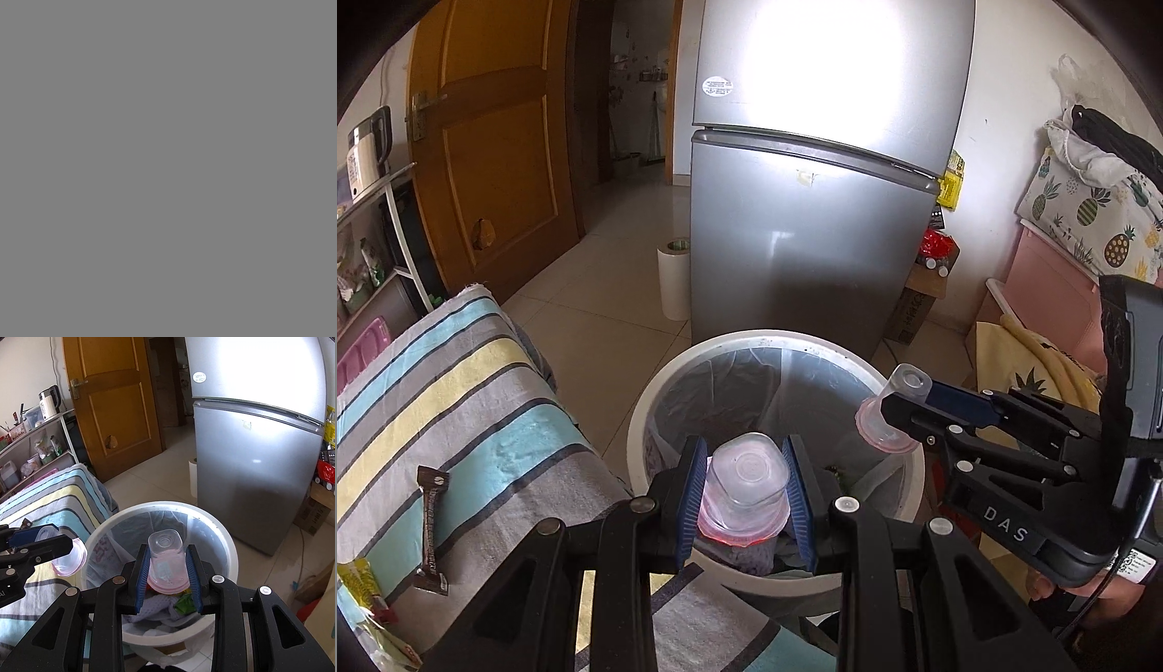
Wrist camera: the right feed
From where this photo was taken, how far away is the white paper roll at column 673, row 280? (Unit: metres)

I'd say 0.922 m.

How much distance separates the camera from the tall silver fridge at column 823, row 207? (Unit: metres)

0.525 m.

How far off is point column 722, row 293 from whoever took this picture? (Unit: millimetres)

Point column 722, row 293 sits about 738 mm away.

